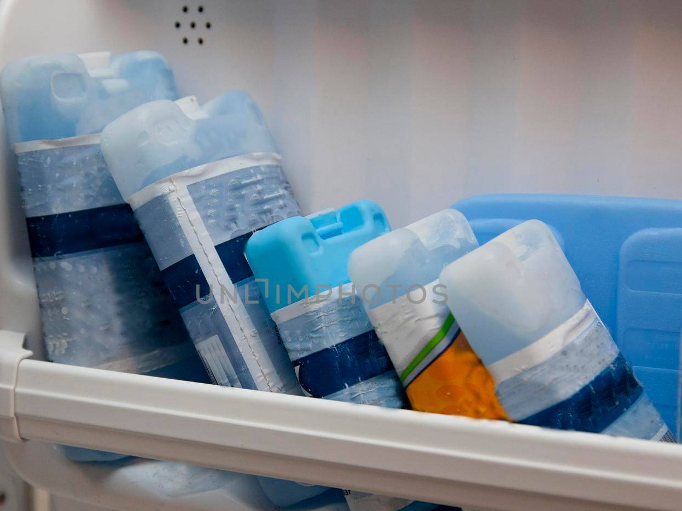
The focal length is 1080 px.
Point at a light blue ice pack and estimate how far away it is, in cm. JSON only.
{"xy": [210, 231], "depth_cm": 52.7}
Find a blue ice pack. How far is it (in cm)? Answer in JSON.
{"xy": [90, 218], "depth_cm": 55.2}
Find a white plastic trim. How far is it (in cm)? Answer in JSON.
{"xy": [4, 383], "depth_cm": 52.9}
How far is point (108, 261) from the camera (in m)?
0.558
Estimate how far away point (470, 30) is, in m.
0.572
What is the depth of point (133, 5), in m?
0.610
